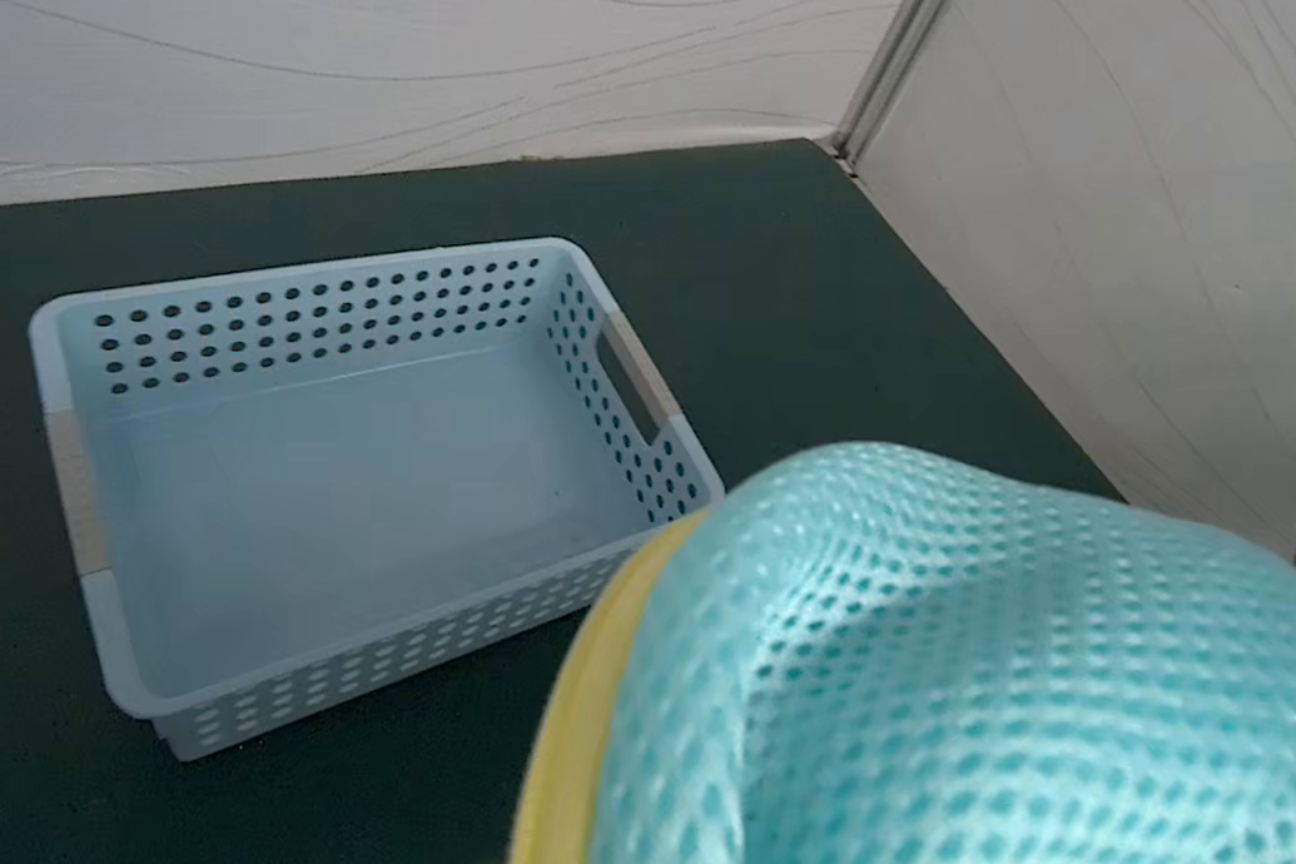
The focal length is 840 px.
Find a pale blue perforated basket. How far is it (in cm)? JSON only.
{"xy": [337, 450], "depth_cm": 48.0}
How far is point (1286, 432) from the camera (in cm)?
63.6
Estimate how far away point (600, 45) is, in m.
0.749
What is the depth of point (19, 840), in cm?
33.5
